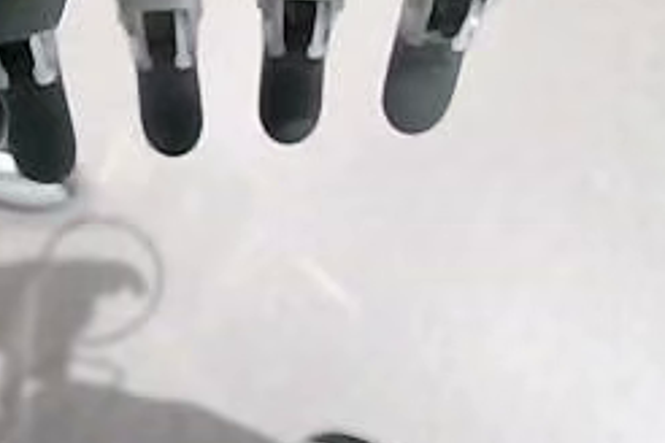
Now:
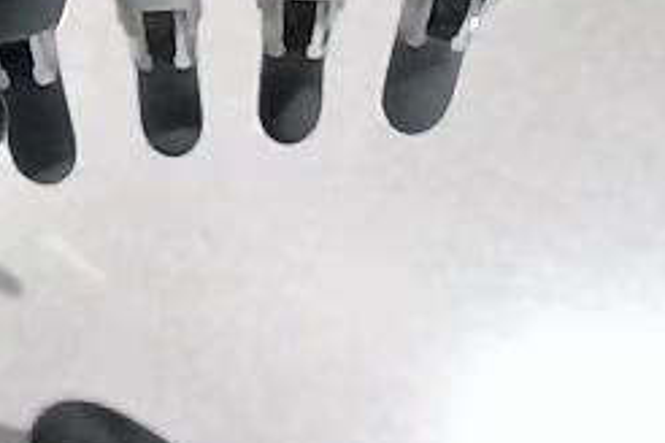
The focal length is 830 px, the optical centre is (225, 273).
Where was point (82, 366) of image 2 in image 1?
[351, 400]
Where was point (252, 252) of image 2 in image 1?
[544, 306]
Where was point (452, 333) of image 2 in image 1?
out of view
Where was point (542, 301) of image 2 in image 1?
out of view
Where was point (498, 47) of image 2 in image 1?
out of view
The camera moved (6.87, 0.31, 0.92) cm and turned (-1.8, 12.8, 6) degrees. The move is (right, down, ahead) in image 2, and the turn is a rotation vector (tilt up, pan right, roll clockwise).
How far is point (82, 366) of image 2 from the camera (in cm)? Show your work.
Same point in image 1: (351, 400)
Lens distortion: small
Corrected for the turn = (351, 400) rotated by (1.8, -12.8, -6) degrees = (176, 368)
Disparity in x = 176 - 82 = 94 px
Pixels from centre = 176 - 225 = -49 px
Depth = (focal length × move right - pixels from centre × move ahead) / disparity = (830 × 6.87 - (-49) × 0.92) / 94 = (5702.1 - (-45.08)) / 94 = 5747.18 / 94 = 61.1 cm
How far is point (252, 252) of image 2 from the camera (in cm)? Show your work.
Same point in image 1: (544, 306)
Lens distortion: small
Corrected for the turn = (544, 306) rotated by (1.8, -12.8, -6) degrees = (345, 256)
Disparity in x = 345 - 252 = 93 px
Pixels from centre = 345 - 225 = 120 px
Depth = (focal length × move right - pixels from centre × move ahead) / disparity = (830 × 6.87 - 120 × 0.92) / 93 = (5702.1 - 110.4) / 93 = 5591.7 / 93 = 60.1 cm
